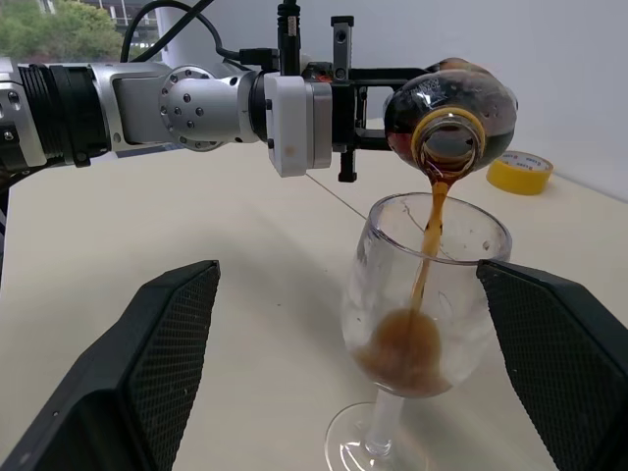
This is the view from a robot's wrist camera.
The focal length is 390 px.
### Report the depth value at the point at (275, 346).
Approximately 31.9 cm

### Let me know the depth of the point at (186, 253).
Approximately 41.6 cm

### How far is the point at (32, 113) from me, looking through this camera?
Approximately 22.9 cm

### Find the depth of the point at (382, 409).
Approximately 24.3 cm

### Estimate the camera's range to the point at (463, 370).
Approximately 18.3 cm

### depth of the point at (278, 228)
Approximately 46.6 cm

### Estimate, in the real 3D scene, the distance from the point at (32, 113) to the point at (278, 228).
Approximately 27.8 cm

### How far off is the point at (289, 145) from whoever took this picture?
Approximately 19.8 cm

